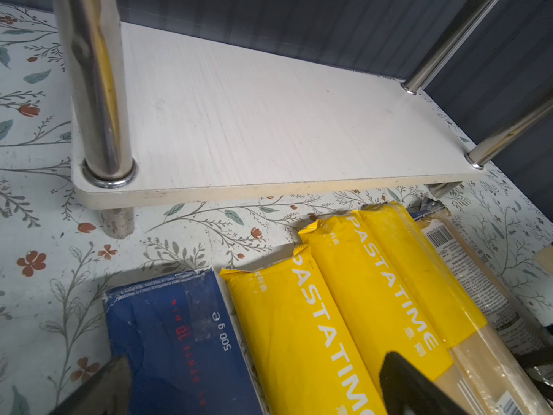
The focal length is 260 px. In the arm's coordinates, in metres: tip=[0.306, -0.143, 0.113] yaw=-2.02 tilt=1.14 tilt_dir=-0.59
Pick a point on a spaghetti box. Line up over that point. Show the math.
Spaghetti box: pixel (193, 405)
Where the gripper would land: (218, 390)
Offset right in the picture ≈ -0.013 m
Offset up in the picture ≈ -0.007 m
Picture right, in the arm's axes = (cos(yaw), sin(yaw)) = (cos(-2.02), sin(-2.02)) = (-0.434, -0.901)
Picture up, in the arm's axes = (-sin(yaw), cos(yaw)) = (0.901, -0.434)
Move = offset right * picture right + offset up * picture up = -0.013 * (-0.434, -0.901) + (-0.007) * (0.901, -0.434) = (-0.001, 0.015) m
Target = tip + move = (0.306, -0.143) + (-0.001, 0.015) = (0.305, -0.128) m
Length of the move = sqrt((-0.001)^2 + 0.015^2) = 0.015 m
Already lined up (within 0.02 m)? 0.015 < 0.02, so yes
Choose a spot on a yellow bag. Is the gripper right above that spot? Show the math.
Yellow bag: pixel (325, 402)
Where the gripper would land: (218, 390)
Offset right in the picture ≈ 0.075 m
Offset up in the picture ≈ -0.003 m
Picture right, in the arm's axes = (cos(yaw), sin(yaw)) = (cos(-2.02), sin(-2.02)) = (-0.434, -0.901)
Picture up, in the arm's axes = (-sin(yaw), cos(yaw)) = (0.901, -0.434)
Move = offset right * picture right + offset up * picture up = 0.075 * (-0.434, -0.901) + (-0.003) * (0.901, -0.434) = (-0.035, -0.066) m
Target = tip + move = (0.306, -0.143) + (-0.035, -0.066) = (0.271, -0.209) m
Length of the move = sqrt((-0.035)^2 + (-0.066)^2) = 0.075 m
Lined up (within 0.02 m)? 0.075 >= 0.02, so no
